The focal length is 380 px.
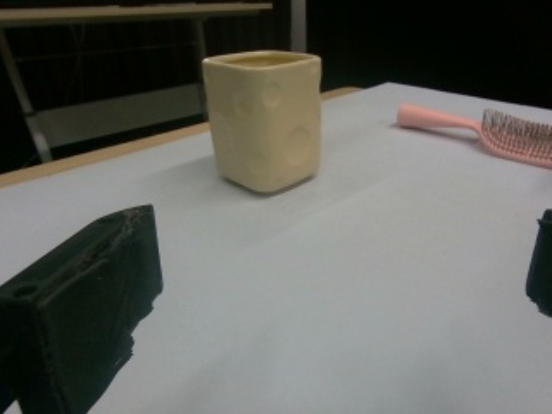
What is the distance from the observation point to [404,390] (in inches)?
6.55

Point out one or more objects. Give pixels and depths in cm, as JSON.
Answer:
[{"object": "pink hairbrush", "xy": [528, 137], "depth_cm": 39.7}, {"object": "cream square cup", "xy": [263, 121], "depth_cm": 29.9}]

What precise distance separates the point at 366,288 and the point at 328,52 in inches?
57.57

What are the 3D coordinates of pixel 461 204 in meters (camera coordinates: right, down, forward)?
(0.160, -0.002, 0.309)

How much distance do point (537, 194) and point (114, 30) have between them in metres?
1.88

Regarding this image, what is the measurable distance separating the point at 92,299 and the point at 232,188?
28.9cm

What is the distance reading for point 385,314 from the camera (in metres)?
0.21

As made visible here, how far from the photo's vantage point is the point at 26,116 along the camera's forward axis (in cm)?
148.1

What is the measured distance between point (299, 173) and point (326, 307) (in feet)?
0.51

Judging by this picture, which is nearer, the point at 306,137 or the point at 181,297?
the point at 181,297

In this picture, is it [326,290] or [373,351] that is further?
[326,290]

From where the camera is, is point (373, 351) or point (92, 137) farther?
point (92, 137)

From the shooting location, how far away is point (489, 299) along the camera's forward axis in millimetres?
211

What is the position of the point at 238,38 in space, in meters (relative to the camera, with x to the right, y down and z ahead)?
(-0.215, -1.000, 2.248)

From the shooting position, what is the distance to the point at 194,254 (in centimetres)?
26.7

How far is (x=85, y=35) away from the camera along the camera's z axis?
5.524ft

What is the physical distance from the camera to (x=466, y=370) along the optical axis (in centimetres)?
17.3

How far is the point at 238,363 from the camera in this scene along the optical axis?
18.6cm
